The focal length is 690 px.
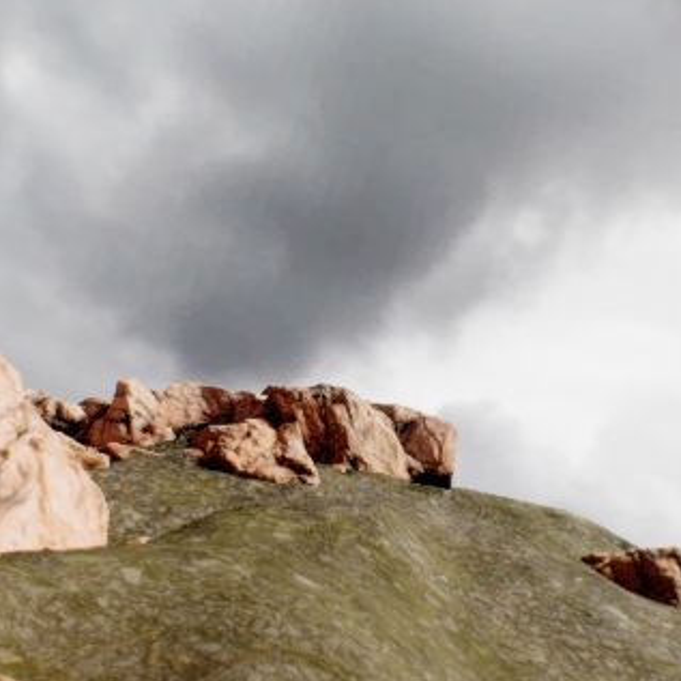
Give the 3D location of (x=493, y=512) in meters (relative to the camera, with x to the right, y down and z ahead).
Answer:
(16.66, 19.07, 73.75)

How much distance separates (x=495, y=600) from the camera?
40467 mm

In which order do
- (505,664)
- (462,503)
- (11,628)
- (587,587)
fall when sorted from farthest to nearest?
(462,503)
(587,587)
(505,664)
(11,628)

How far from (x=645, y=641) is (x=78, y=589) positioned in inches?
1342

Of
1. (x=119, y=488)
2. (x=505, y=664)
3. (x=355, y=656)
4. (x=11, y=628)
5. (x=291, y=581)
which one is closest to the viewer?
(x=11, y=628)

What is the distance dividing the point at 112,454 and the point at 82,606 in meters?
51.5

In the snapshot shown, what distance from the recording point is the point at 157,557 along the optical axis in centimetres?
2399

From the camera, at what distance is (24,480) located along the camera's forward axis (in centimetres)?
2510

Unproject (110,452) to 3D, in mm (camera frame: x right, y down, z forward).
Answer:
(-22763, 11384, 67502)

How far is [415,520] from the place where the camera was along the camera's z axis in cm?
5966

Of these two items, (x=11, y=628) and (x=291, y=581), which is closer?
(x=11, y=628)

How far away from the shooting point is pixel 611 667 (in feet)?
109

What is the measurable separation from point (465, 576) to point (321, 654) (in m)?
28.9

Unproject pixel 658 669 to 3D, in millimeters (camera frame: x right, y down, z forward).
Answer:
(16368, 17043, 34161)

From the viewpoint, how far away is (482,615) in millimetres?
35904

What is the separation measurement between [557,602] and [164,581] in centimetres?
3068

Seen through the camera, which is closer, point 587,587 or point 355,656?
point 355,656

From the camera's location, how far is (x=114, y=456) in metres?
67.3

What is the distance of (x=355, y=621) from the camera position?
73.7 feet

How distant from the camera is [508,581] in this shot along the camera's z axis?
46773 millimetres

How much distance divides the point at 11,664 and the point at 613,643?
32655mm

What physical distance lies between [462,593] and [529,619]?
165 inches

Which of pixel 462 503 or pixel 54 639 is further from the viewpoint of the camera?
pixel 462 503
